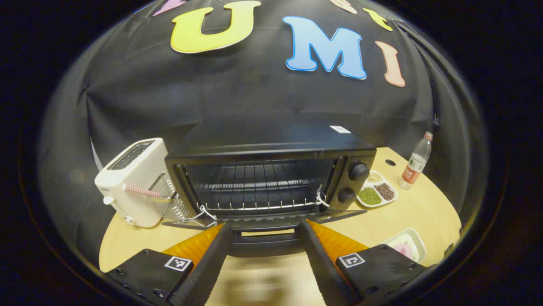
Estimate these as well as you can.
camera range to the door handle @ (x=265, y=245) (cm)	12.5
excess range of the point at (x=219, y=120) relative to the white toaster @ (x=134, y=181) (cm)	14.9
the black electric oven @ (x=270, y=151) depth estimate (cm)	19.4
d(the black electric oven @ (x=270, y=151), the white toaster @ (x=134, y=181)) (cm)	28.3
the point at (x=183, y=157) z distance from camera (cm)	18.2
measured depth of the point at (x=273, y=144) (cm)	21.2
measured distance the point at (x=273, y=144) to the door handle @ (x=265, y=245) (cm)	14.7
